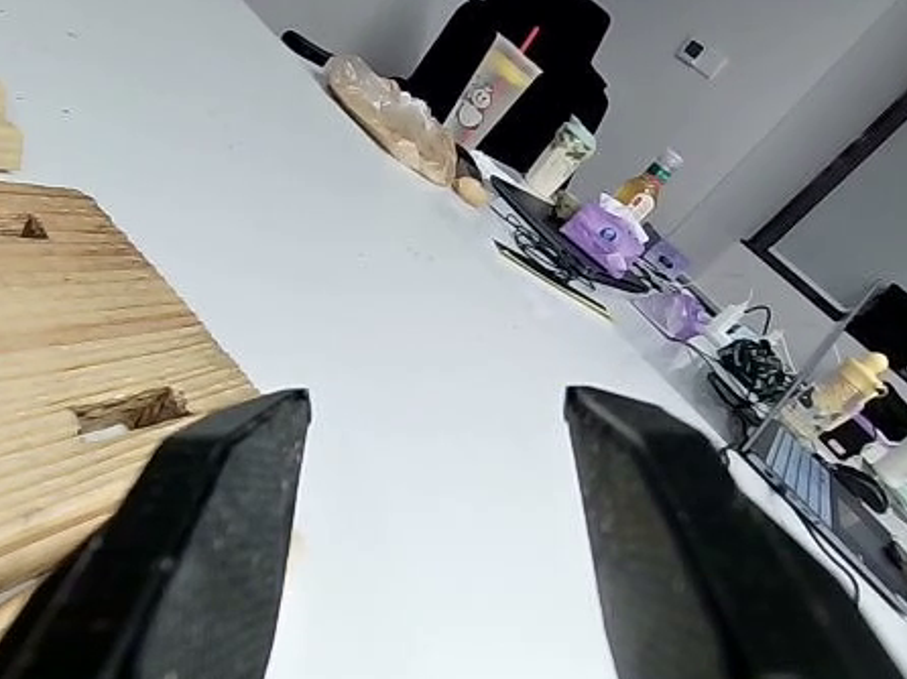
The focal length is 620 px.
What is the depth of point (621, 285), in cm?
84.3
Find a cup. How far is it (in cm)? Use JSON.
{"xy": [505, 74], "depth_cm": 84.9}
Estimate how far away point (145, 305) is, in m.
0.200
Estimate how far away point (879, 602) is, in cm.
54.2
